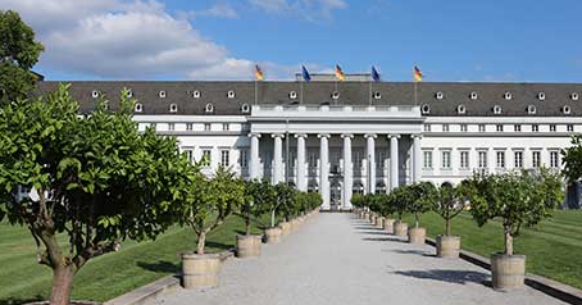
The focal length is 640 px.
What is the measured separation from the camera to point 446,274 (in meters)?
17.0

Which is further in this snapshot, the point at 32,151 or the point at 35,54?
the point at 35,54

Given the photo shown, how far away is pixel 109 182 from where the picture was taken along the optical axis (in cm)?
776

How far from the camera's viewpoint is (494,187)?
15633 millimetres

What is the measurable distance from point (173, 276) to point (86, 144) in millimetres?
8920

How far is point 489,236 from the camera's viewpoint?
97.1 ft

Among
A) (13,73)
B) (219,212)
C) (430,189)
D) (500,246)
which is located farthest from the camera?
(13,73)

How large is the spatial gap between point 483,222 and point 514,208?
4.33 feet

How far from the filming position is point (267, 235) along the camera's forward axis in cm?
2881

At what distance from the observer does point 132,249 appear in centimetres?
2191

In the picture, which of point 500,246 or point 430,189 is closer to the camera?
point 500,246

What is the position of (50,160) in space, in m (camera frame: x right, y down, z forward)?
(-2.77, 0.10, 7.66)

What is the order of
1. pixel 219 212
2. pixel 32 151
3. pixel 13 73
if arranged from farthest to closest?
pixel 13 73
pixel 219 212
pixel 32 151

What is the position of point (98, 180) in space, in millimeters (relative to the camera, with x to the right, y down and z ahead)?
(-2133, 307, 7310)

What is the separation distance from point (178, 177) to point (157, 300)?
5.83 meters

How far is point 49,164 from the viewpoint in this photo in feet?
25.5

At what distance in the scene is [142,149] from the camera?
25.1 feet

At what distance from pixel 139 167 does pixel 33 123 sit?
123 centimetres

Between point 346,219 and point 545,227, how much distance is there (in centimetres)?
2664

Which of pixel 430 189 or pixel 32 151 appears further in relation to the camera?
pixel 430 189

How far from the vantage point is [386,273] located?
57.2 ft

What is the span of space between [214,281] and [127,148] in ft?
26.5

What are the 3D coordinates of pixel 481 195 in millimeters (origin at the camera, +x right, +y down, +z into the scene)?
(4926, 1112, 16404)
